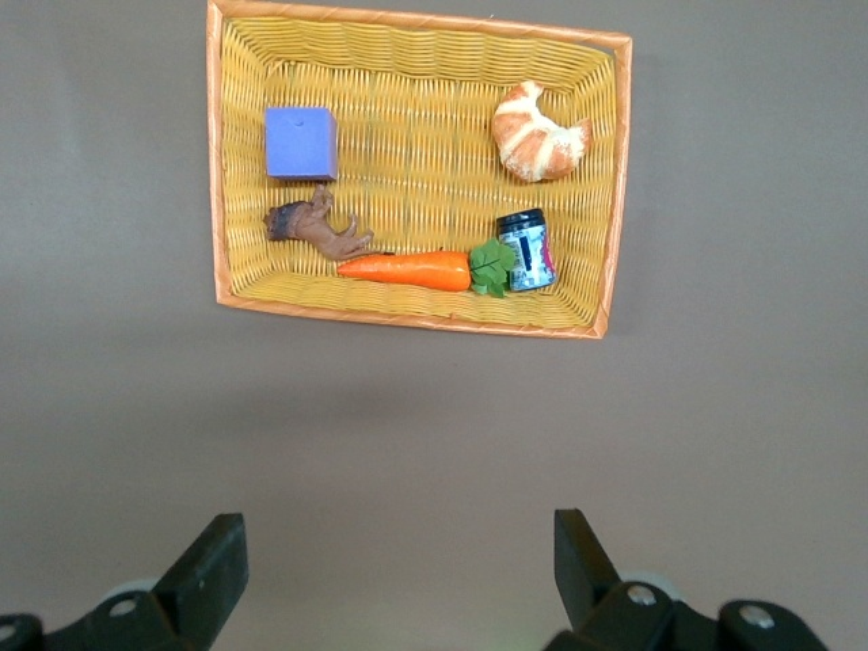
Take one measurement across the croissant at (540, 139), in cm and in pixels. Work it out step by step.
Real size ≈ 9.6 cm
Edges: (496, 108), (576, 164)
Apparent size = √((576 - 496)² + (164 - 108)²) = 98 px
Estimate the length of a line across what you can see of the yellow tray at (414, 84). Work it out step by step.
Real size ≈ 39.3 cm
Edges: (209, 155), (624, 186)
Apparent size = √((624 - 209)² + (186 - 155)²) = 416 px
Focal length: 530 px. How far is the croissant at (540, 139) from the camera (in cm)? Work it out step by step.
Depth = focal length × real size / apparent size = 530 × 9.6 / 98 = 51.9 cm
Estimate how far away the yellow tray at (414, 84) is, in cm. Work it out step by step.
Depth = focal length × real size / apparent size = 530 × 39.3 / 416 = 50.1 cm
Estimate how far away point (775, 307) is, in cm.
57.1
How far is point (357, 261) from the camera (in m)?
0.557
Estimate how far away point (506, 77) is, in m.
0.527
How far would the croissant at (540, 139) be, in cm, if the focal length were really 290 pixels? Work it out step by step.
Depth = focal length × real size / apparent size = 290 × 9.6 / 98 = 28.4 cm
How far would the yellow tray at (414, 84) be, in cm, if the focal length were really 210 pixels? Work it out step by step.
Depth = focal length × real size / apparent size = 210 × 39.3 / 416 = 19.8 cm
